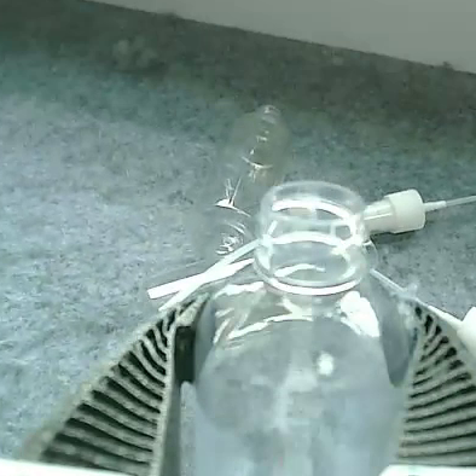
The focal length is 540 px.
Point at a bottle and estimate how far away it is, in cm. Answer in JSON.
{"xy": [303, 341], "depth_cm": 10.7}
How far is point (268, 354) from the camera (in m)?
0.107
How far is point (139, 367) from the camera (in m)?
0.100
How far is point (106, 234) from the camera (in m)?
0.307
